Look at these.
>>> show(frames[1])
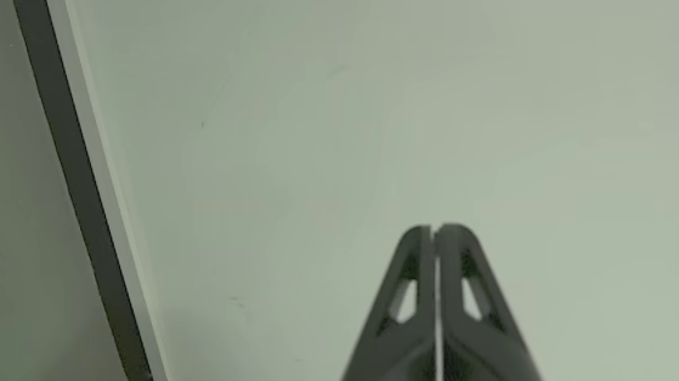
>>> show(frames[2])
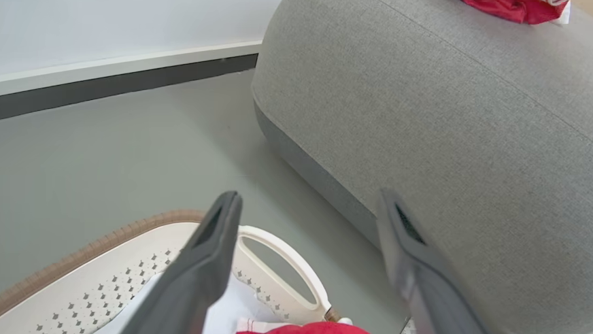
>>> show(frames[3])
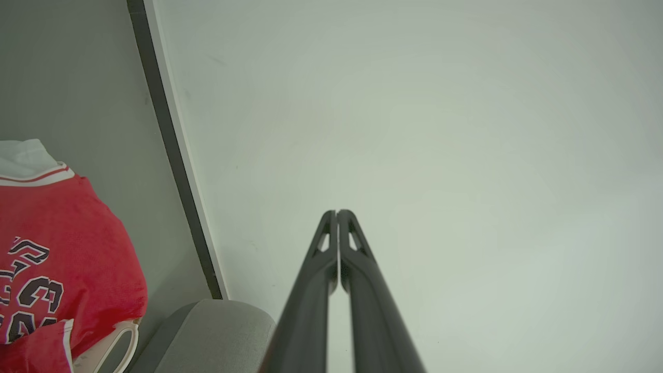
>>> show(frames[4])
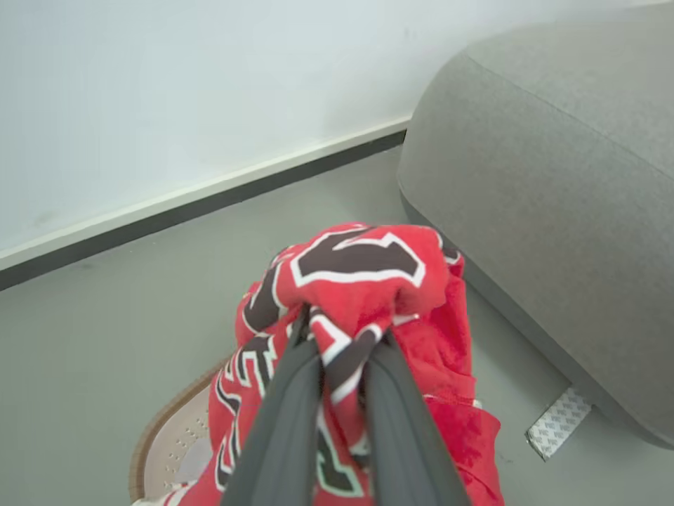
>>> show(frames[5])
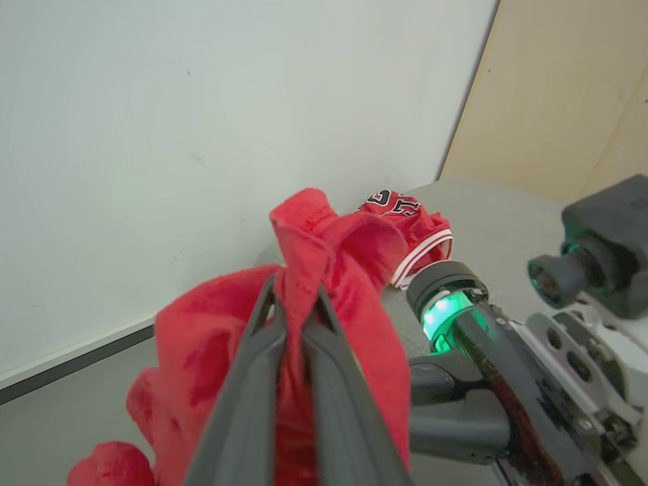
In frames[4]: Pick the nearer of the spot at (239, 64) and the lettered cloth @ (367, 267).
The lettered cloth @ (367, 267)

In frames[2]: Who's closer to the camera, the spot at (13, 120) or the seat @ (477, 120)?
The seat @ (477, 120)

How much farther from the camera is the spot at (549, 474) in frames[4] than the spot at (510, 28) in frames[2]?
6.5 cm

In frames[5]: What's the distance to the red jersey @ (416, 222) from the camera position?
53.4 cm

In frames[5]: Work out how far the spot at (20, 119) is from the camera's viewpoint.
43.3 cm

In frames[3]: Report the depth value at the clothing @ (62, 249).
33.4 cm

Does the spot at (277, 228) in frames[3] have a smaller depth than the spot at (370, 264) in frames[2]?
No

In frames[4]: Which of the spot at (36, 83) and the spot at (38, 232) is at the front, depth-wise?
The spot at (36, 83)

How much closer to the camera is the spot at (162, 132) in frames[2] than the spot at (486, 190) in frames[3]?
16.0 cm

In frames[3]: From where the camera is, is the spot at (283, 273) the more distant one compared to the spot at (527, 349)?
No

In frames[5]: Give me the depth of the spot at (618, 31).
117.8 cm

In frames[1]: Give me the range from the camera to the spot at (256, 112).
75.5 cm

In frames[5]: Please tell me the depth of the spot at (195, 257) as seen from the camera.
79.7 cm

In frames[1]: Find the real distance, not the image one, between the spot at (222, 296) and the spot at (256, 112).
30.4 cm

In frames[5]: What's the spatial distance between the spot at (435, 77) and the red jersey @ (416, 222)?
104.4 cm

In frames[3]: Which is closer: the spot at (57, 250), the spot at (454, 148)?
The spot at (57, 250)

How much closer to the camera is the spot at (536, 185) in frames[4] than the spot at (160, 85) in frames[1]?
37.2 cm

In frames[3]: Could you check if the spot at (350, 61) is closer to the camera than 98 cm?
Yes

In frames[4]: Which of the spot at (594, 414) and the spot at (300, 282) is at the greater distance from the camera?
The spot at (594, 414)

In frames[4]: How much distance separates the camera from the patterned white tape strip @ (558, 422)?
48.0 cm

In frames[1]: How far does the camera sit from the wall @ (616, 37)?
63.4 cm

